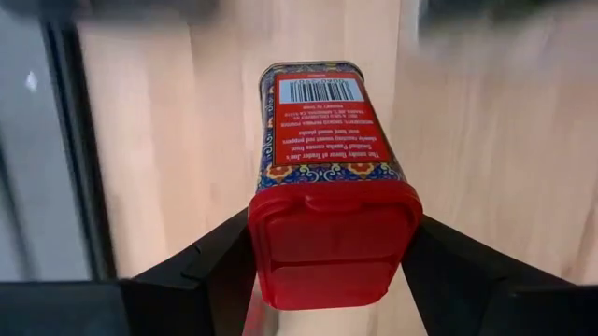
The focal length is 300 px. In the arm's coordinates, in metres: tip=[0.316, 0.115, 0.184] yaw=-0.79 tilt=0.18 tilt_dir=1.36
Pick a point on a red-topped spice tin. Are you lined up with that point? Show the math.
Red-topped spice tin: at (333, 202)
Where the gripper would land: (329, 223)
Error right in the picture ~ 0.001 m
Error up in the picture ~ 0.018 m
Picture right, in the arm's axes = (cos(yaw), sin(yaw)) = (cos(-0.79), sin(-0.79)) = (0.704, -0.710)
Picture up, in the arm's axes = (-sin(yaw), cos(yaw)) = (0.710, 0.704)
Move = error right * picture right + error up * picture up = 0.001 * (0.704, -0.710) + 0.018 * (0.710, 0.704) = (0.013, 0.012) m
Target = tip + move = (0.316, 0.115) + (0.013, 0.012) = (0.329, 0.127) m
Distance to move = sqrt(0.013**2 + 0.012**2) = 0.018 m
Lined up (within 0.02 m)? 0.018 < 0.02, so yes
